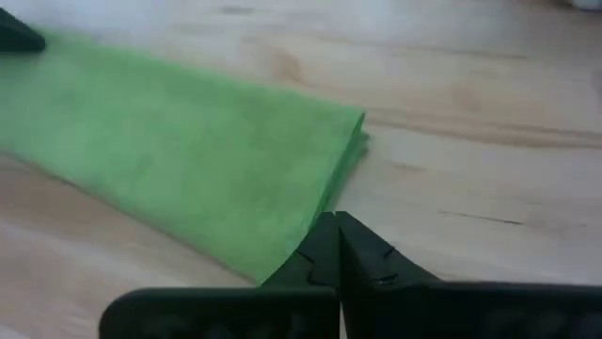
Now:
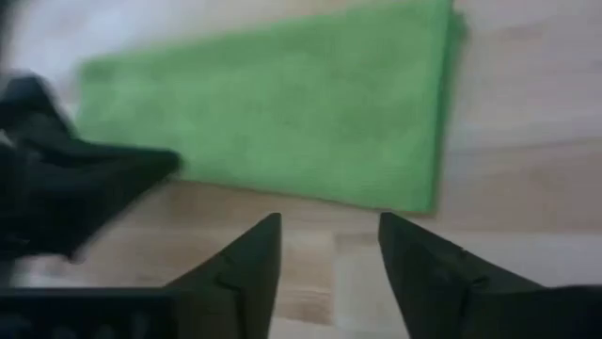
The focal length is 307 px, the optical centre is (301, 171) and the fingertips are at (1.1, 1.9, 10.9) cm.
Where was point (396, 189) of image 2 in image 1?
[264, 260]
